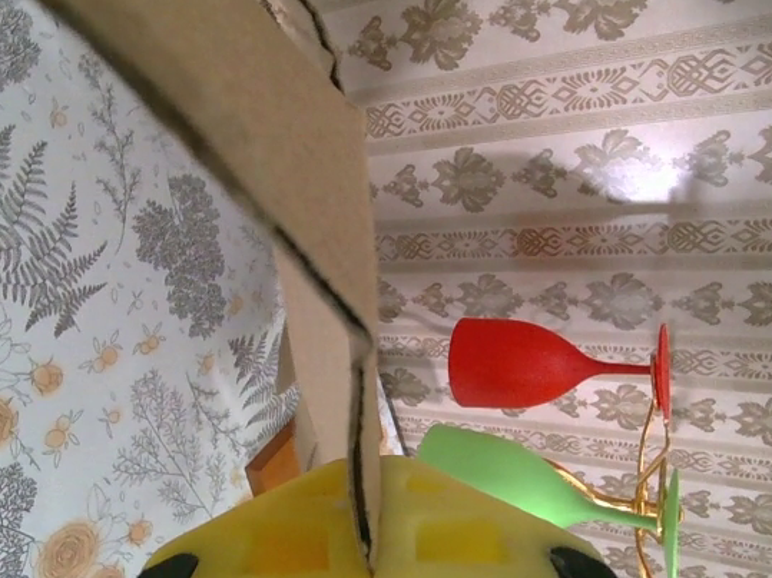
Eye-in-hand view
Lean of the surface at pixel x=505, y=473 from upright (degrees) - 13°
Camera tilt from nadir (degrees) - 63°
